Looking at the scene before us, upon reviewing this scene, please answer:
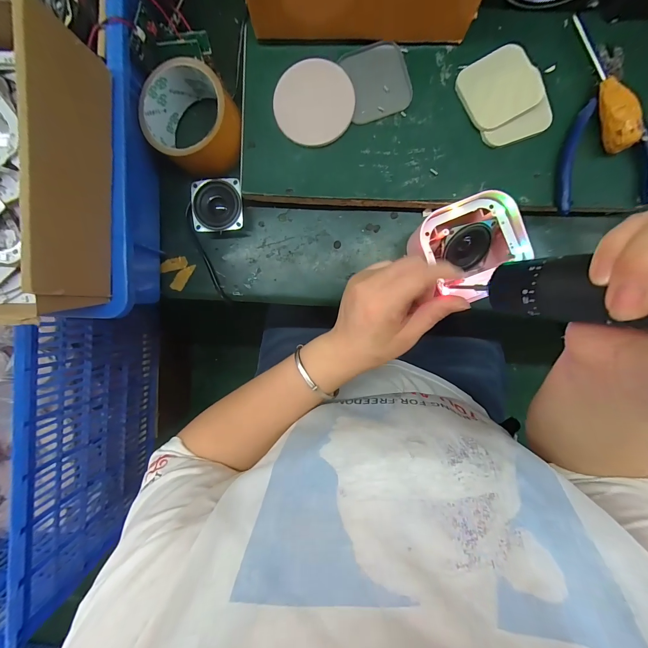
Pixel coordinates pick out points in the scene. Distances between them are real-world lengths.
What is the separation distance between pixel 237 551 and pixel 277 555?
2.6 centimetres

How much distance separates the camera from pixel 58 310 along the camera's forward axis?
223 millimetres

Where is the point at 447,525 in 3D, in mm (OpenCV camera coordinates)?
(83, 136, 201)

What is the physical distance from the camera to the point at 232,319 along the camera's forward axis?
3.229ft

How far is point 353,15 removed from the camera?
28.3 centimetres

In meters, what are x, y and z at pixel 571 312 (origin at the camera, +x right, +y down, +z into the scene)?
(0.127, -0.006, 0.153)

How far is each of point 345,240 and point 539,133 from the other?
0.690 ft

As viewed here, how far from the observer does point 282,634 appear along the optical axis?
0.157m

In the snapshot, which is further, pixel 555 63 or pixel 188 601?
pixel 555 63

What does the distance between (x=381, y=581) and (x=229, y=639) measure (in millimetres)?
88

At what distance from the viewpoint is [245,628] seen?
0.157m

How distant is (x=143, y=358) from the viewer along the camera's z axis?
84.4 centimetres

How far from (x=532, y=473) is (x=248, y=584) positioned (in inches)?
8.15

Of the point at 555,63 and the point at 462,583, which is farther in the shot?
the point at 555,63

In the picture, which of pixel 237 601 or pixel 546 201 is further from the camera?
pixel 546 201

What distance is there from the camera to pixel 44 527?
1.805 ft

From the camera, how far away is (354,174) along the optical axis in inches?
11.70

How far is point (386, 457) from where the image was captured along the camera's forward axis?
23.4 centimetres

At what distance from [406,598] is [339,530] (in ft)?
0.165

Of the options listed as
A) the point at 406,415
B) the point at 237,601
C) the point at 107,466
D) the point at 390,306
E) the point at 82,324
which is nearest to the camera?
the point at 237,601

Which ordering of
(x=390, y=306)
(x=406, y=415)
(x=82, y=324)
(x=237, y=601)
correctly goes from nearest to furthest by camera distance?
(x=237, y=601) < (x=390, y=306) < (x=406, y=415) < (x=82, y=324)

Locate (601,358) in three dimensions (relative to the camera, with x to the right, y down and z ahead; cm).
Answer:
(14.4, 1.8, 15.4)

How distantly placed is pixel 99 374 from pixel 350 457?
0.740m
